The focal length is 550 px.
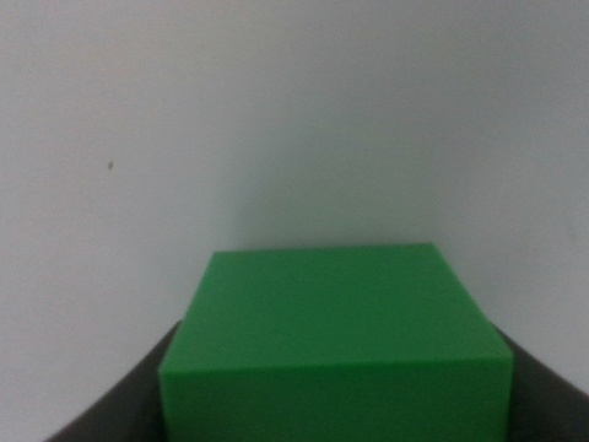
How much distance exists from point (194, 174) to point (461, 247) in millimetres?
68

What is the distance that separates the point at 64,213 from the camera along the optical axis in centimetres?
13.1

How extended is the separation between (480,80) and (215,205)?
0.224 feet

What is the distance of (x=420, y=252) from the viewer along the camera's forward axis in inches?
5.29

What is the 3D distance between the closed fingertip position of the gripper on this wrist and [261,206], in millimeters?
40

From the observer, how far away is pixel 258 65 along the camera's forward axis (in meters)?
0.127

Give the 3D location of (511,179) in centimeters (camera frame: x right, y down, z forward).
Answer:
(5.2, -1.0, 13.3)

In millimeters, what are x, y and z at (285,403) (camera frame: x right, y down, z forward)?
(-1, 28, 87)

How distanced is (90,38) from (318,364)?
88 mm

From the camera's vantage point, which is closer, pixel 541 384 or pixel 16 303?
pixel 541 384

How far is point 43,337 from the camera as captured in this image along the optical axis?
137mm

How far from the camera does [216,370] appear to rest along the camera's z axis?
3.35 inches

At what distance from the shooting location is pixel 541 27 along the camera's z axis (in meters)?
0.125

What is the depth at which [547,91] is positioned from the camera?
12.8 cm

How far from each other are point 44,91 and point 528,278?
4.88 inches

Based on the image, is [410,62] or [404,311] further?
[410,62]

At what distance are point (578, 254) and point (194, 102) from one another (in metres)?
0.100

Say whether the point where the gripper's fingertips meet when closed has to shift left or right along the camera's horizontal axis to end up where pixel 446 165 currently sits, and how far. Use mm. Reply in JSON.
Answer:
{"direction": "right", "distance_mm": 28}

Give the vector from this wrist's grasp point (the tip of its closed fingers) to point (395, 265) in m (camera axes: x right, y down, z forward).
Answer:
(0.015, -0.021, 0.006)

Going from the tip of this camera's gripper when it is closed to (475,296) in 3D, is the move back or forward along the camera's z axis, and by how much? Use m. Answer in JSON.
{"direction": "forward", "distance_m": 0.021}

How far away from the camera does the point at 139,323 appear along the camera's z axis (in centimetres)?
13.8

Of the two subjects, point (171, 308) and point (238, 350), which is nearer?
point (238, 350)

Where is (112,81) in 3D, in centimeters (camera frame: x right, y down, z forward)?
(-4.1, -3.1, 12.7)

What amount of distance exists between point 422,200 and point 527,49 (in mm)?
41

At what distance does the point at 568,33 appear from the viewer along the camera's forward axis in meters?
0.126
